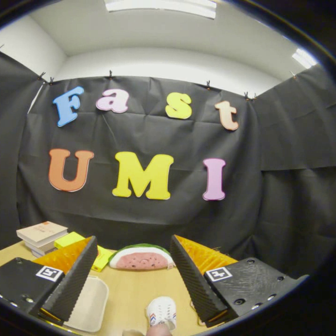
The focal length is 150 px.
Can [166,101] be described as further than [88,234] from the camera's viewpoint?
Yes

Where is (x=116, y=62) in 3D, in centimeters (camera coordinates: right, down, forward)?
(-41.8, -118.0, 103.7)

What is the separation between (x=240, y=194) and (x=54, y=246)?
3.841ft

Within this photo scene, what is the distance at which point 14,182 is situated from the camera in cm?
62.9

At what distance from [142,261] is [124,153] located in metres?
0.70

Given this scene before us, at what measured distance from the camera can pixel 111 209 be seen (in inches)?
32.64

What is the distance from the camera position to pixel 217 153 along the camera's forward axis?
980 millimetres

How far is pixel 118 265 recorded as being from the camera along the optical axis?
0.49 metres

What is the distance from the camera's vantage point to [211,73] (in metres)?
1.16

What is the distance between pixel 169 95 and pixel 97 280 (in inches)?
52.70

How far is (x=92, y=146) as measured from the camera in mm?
879

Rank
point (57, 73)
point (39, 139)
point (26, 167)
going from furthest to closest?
point (57, 73) > point (39, 139) > point (26, 167)

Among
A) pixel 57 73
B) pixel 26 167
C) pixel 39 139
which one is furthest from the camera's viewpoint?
pixel 57 73

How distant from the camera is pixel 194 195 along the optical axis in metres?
0.91

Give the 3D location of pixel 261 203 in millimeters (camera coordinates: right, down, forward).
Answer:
(716, 289, 931)

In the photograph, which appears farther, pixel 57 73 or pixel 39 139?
pixel 57 73

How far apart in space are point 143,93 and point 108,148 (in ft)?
1.82

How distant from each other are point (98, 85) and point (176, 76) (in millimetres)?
665

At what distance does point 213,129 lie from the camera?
997 millimetres

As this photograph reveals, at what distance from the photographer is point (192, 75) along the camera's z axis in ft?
3.64

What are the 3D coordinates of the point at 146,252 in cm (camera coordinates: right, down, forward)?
(-7.6, 41.5, 55.2)

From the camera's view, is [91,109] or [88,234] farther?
[91,109]

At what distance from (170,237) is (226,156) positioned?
0.71 metres
